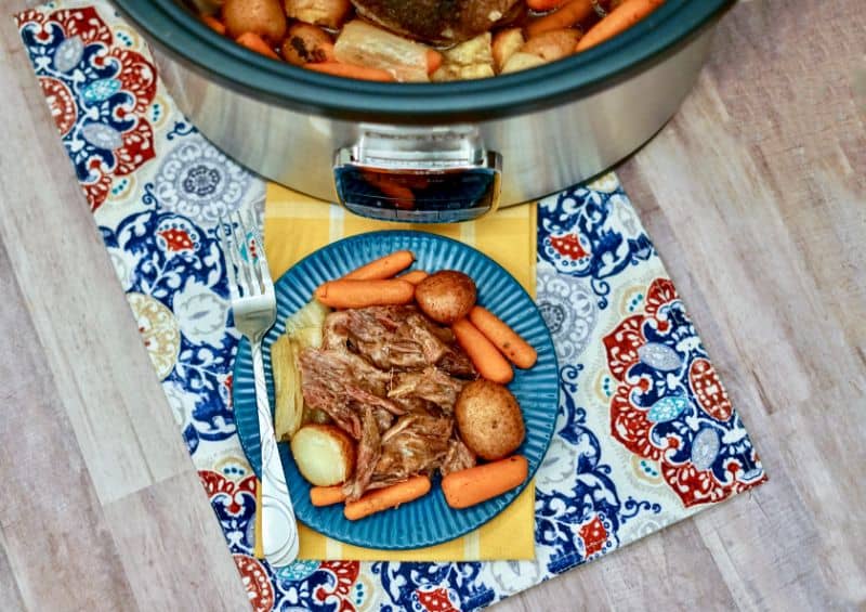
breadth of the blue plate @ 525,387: 194 mm
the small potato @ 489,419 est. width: 48 mm
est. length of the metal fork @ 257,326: 213 mm
